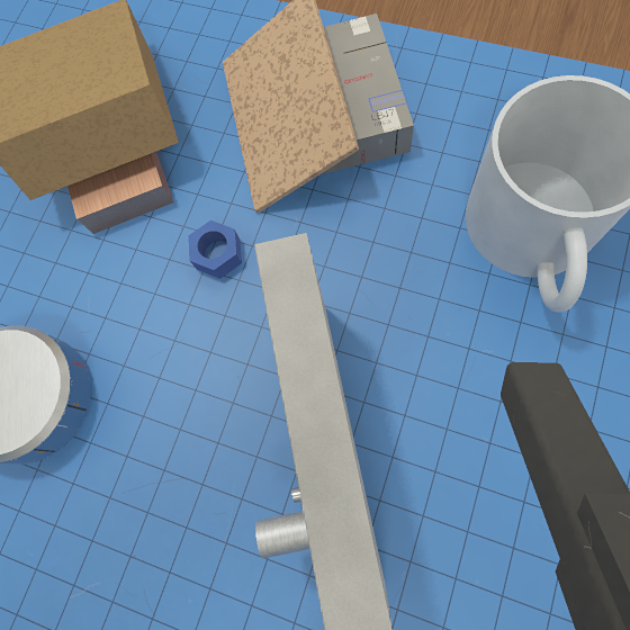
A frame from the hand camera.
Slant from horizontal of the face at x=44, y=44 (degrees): 18
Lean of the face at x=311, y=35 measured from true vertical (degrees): 57
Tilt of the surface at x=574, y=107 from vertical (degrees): 0
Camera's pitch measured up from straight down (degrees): 17
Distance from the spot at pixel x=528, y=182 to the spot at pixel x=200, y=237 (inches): 8.9
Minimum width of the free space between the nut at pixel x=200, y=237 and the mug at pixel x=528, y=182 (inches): 6.1
